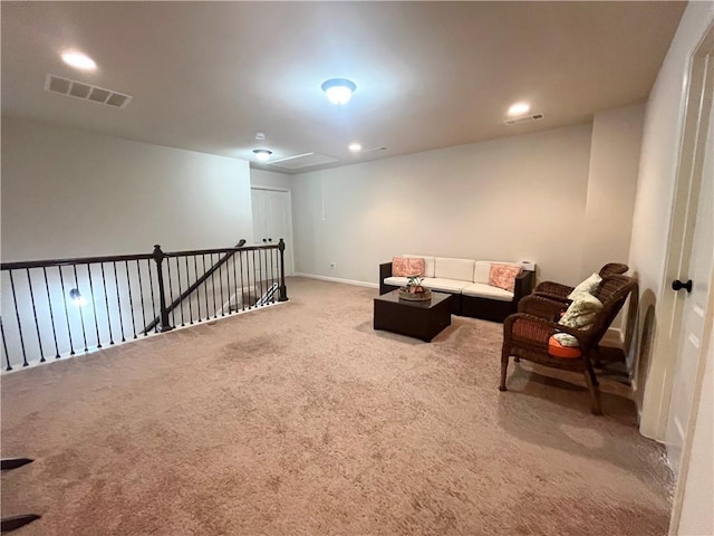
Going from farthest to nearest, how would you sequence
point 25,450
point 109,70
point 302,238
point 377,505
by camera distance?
point 302,238 > point 109,70 > point 25,450 > point 377,505

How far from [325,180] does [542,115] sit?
14.6ft

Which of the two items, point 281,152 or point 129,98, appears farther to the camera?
point 281,152

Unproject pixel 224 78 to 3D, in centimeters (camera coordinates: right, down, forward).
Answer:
(-116, -166, 265)

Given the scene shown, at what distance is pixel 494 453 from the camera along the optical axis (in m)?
1.77

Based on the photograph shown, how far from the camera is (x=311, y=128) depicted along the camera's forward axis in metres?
4.02

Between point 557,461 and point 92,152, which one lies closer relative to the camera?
point 557,461

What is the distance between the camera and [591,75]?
2637 millimetres

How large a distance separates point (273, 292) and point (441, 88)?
14.3 feet

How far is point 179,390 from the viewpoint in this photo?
8.07 ft

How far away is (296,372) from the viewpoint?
2750 millimetres

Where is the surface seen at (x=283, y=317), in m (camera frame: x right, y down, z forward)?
(-1.05, 0.72, 4.35)

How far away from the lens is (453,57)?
2334 millimetres

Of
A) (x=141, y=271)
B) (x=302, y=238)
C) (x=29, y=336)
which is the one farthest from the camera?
(x=302, y=238)

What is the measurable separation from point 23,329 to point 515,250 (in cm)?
679

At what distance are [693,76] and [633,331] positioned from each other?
6.68 feet

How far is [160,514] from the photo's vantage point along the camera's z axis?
1.41 metres

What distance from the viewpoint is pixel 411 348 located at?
323 centimetres

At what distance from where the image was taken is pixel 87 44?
7.04 ft

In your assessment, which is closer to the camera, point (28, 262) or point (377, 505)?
point (377, 505)

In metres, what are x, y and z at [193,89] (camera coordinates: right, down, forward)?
(-1.56, -1.70, 2.88)

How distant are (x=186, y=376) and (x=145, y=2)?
2.68 m

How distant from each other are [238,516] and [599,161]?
469 centimetres
